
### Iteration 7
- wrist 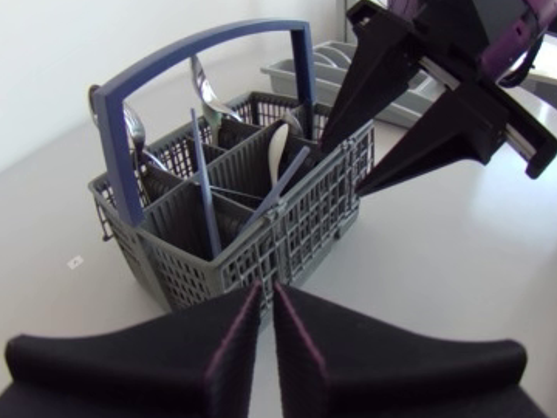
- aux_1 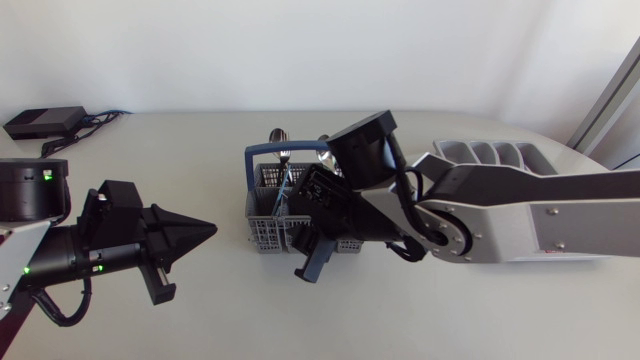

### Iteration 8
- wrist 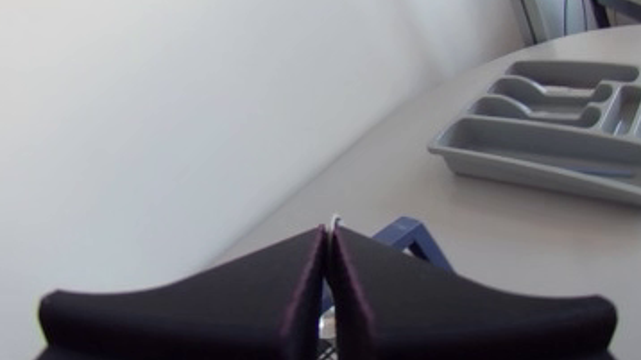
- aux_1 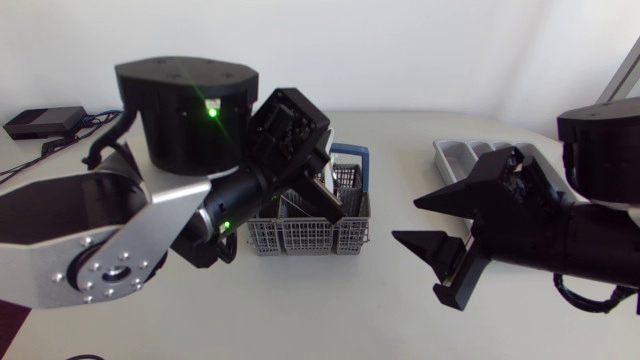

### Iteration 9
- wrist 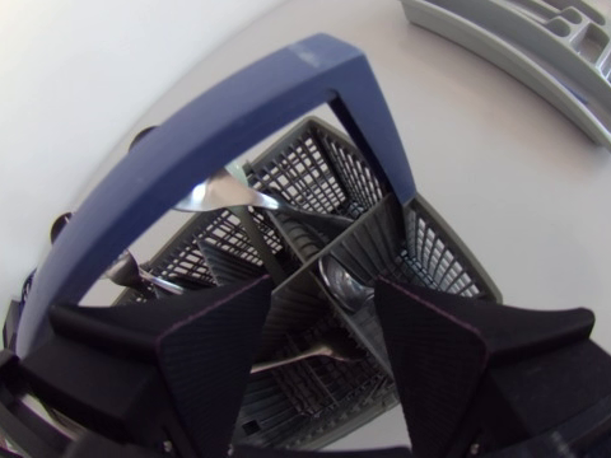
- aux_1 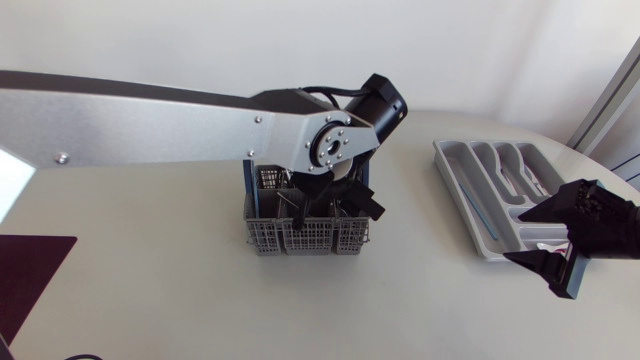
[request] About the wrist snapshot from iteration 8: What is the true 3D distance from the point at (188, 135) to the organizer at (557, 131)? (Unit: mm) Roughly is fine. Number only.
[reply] 590
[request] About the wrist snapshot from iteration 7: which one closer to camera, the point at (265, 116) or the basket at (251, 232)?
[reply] basket at (251, 232)
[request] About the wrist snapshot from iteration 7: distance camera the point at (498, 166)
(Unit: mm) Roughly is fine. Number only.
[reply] 454
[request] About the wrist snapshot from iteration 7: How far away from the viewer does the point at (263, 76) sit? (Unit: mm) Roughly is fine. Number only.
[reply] 774
